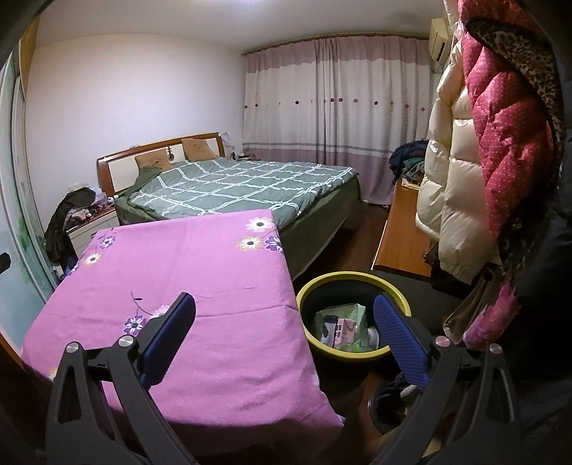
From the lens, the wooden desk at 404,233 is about 94 centimetres away.
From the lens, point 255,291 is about 38 centimetres away.
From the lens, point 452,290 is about 43 centimetres away.
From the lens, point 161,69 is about 192 centimetres away.
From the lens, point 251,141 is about 355 centimetres away.
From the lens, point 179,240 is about 54 centimetres away.
